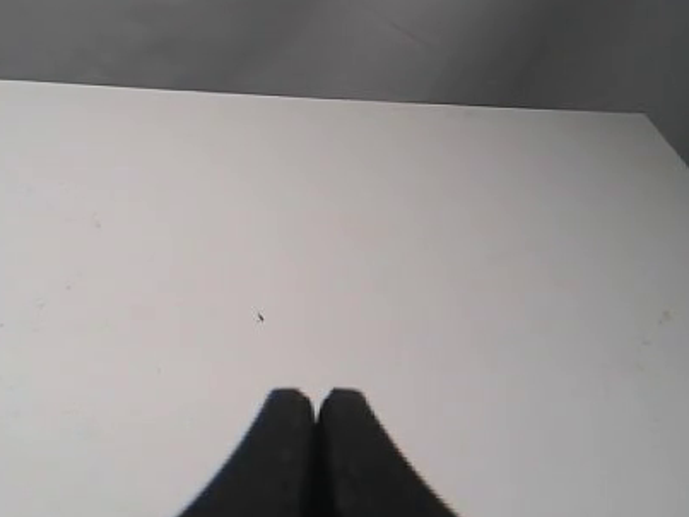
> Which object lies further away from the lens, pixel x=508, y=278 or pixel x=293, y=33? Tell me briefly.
Looks like pixel x=293, y=33.
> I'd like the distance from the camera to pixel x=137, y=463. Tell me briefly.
Roughly 0.340 metres.
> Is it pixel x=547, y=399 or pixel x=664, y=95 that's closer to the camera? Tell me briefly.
Pixel x=547, y=399 is the nearer one.
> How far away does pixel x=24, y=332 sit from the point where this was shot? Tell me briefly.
0.396 metres.
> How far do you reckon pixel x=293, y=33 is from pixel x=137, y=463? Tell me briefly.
Around 0.595 metres.
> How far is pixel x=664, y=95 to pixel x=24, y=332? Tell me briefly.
About 0.754 metres.
